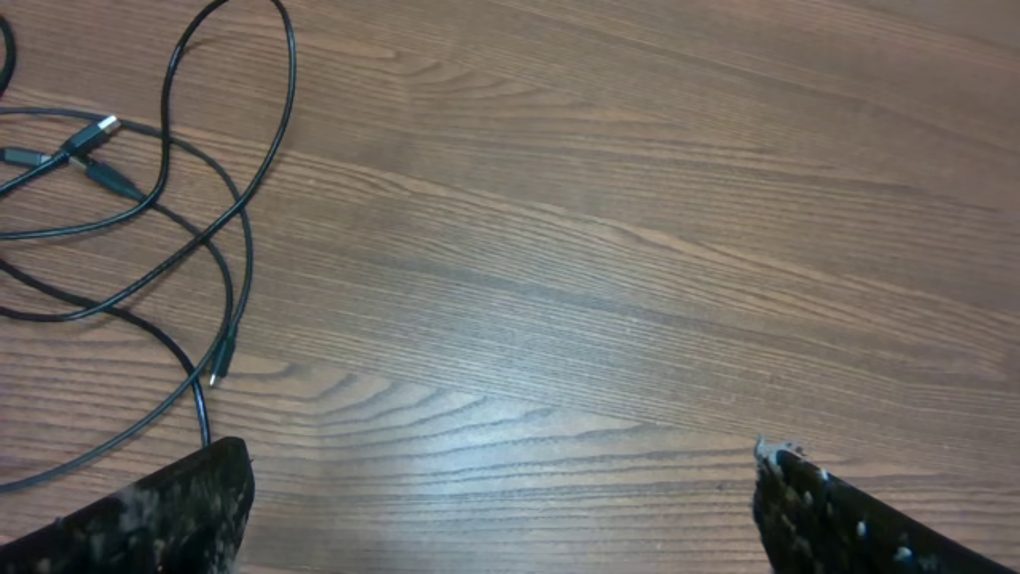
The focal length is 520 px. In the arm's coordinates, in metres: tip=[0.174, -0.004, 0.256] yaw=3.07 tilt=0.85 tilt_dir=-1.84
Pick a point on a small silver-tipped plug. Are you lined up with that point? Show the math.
Small silver-tipped plug: at (101, 125)
Spot straight below the gripper: (420, 482)
Error right in the picture ≈ -0.242 m
Error up in the picture ≈ 0.233 m
Picture right, in the arm's axes = (cos(yaw), sin(yaw)) = (cos(3.07), sin(3.07)) = (-0.997, 0.072)
Picture up, in the arm's axes = (-sin(yaw), cos(yaw)) = (-0.072, -0.997)
Move = error right * picture right + error up * picture up = -0.242 * (-0.997, 0.072) + 0.233 * (-0.072, -0.997) = (0.224, -0.250) m
Target = tip + move = (0.174, -0.004) + (0.224, -0.250) = (0.398, -0.254) m
Distance to move = sqrt(0.224^2 + (-0.250)^2) = 0.336 m
Lined up (within 0.02 m)? 0.336 >= 0.02, so no
